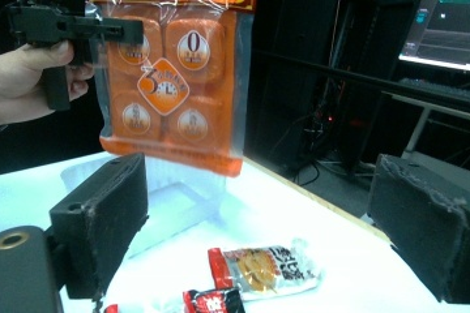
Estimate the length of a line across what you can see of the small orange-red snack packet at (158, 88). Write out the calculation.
Physical span ≈ 17.7 cm
Opposite edges: (97, 88), (247, 88)
Span in the image = 247 - 97 = 150 px
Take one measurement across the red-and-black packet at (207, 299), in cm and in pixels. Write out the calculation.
Physical span ≈ 6.8 cm
Opposite edges: (184, 299), (240, 299)
Span in the image = 240 - 184 = 56 px
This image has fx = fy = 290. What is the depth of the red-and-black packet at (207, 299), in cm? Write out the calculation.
Distance from the camera = focal length · physical span / span in the image = 290 · 6.8 / 56 = 35.2 cm
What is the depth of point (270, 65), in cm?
165.1
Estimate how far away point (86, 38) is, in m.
0.288
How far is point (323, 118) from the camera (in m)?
2.091
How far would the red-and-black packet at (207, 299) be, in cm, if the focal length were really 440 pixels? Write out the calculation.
Distance from the camera = focal length · physical span / span in the image = 440 · 6.8 / 56 = 53.4 cm
